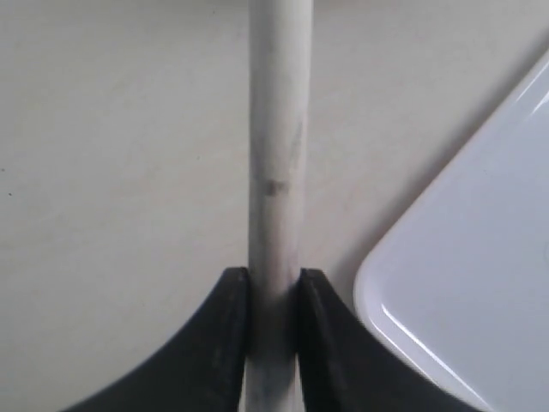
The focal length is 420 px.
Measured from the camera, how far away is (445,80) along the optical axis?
27.0 centimetres

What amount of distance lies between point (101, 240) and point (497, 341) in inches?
9.41

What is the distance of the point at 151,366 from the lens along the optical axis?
0.230ft

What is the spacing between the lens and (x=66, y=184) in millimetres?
263

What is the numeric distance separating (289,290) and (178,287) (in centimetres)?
16.1

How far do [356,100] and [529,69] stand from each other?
11.2 cm

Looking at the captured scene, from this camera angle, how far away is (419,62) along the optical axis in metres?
0.272

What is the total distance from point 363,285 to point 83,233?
170 mm

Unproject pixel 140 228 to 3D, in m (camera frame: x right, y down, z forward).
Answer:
(-0.081, 0.026, 0.258)

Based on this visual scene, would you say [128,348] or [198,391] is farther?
[128,348]

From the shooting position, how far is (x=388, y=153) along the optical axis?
0.263m

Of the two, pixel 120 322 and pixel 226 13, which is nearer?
pixel 120 322

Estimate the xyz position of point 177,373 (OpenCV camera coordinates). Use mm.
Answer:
(-15, 30, 68)

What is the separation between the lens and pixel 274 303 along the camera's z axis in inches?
4.13

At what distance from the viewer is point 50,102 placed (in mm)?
271

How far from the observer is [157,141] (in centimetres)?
26.7

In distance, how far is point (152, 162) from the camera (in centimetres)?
26.4

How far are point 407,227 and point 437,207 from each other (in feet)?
0.071

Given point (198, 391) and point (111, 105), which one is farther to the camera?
point (111, 105)

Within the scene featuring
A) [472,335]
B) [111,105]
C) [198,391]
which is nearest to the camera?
[198,391]

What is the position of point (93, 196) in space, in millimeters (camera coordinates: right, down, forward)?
(-110, 6, 261)

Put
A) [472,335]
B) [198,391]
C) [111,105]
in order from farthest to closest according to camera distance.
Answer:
[111,105], [472,335], [198,391]

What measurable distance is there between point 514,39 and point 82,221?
295 millimetres
